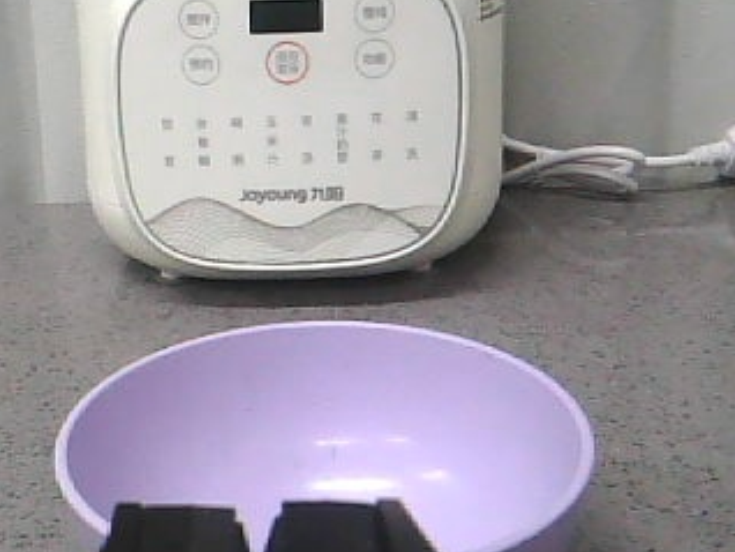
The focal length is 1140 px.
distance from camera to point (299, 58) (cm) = 47.7
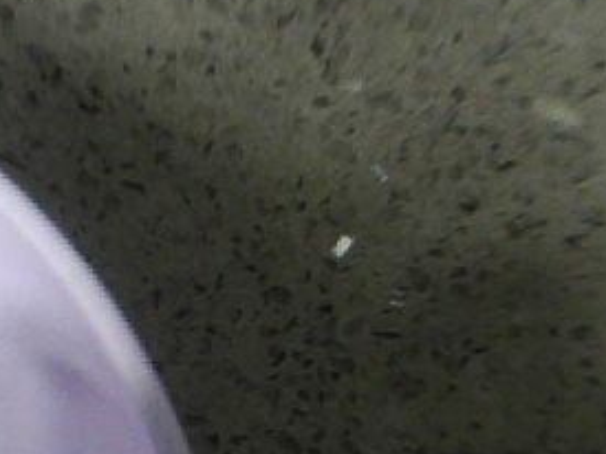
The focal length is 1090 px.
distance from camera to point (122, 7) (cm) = 16.3
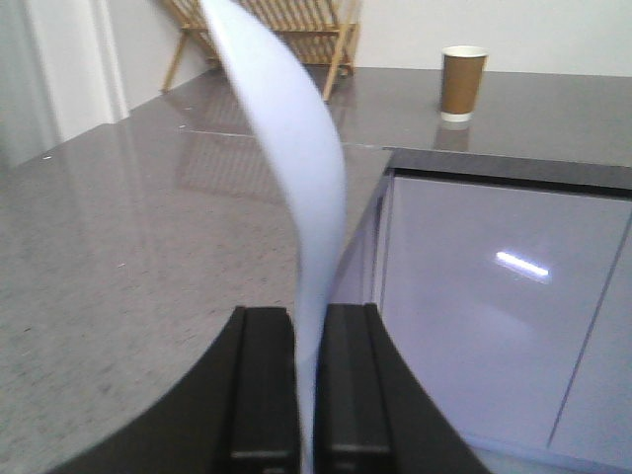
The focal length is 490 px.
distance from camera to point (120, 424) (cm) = 39.9
